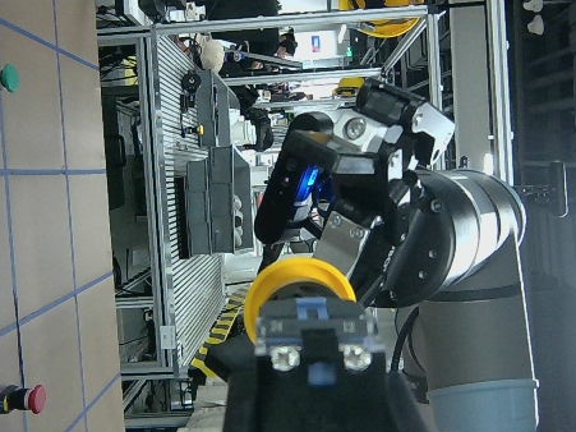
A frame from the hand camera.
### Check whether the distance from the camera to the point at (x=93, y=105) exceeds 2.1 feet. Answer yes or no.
Yes.

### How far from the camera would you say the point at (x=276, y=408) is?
Roughly 0.4 feet.

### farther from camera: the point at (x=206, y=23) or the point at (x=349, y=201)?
The point at (x=206, y=23) lies farther out.

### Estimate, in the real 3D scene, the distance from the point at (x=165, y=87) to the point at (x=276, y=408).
Just about 6.7 feet.

